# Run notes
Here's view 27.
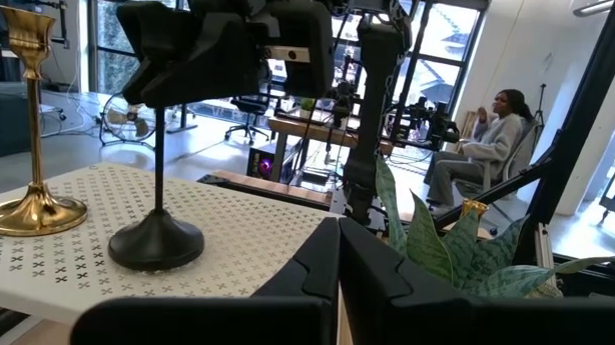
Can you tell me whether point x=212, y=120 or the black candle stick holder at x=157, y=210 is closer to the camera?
the black candle stick holder at x=157, y=210
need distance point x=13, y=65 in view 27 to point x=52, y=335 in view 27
4101 mm
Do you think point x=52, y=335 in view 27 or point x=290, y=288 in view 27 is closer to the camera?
point x=290, y=288 in view 27
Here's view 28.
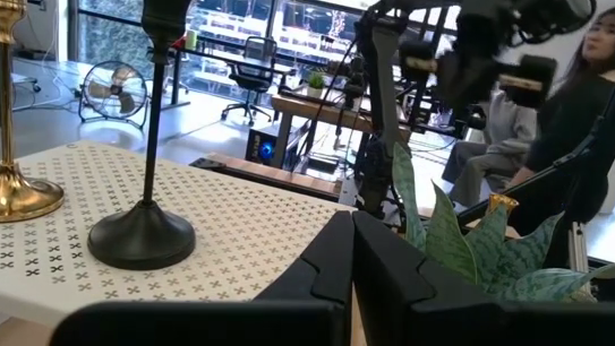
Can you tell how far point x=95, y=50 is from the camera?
4758 mm
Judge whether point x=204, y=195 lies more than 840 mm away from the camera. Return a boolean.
false
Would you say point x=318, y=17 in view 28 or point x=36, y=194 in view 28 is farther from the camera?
point x=318, y=17 in view 28
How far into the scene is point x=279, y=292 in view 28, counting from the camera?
61 mm
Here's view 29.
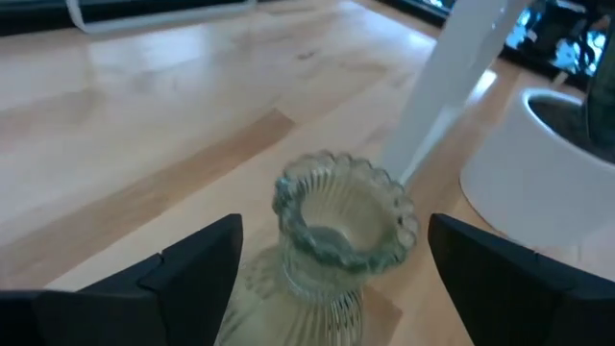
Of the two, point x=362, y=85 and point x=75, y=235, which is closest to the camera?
point x=75, y=235
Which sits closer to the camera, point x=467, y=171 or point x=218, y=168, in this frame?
point x=218, y=168
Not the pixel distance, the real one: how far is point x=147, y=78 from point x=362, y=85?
231 mm
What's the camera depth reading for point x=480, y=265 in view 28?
252 mm
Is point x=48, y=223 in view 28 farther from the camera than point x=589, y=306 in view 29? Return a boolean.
true
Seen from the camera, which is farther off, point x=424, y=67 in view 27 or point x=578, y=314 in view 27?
point x=424, y=67 in view 27
